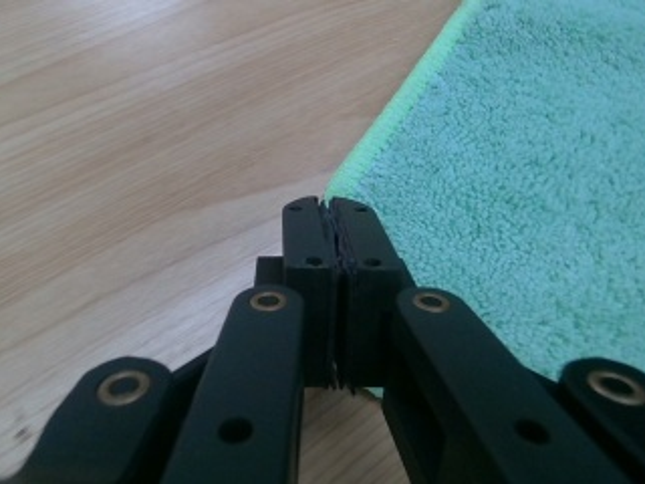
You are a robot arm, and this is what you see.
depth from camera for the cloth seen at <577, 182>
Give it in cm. 12.4cm.
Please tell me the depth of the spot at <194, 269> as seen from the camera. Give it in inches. 4.4in.
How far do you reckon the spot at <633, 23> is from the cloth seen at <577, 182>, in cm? 8.7cm.
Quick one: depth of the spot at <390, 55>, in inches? 5.8in.
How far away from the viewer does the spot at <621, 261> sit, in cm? 11.2cm.
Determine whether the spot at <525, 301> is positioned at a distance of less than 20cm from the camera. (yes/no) Yes.
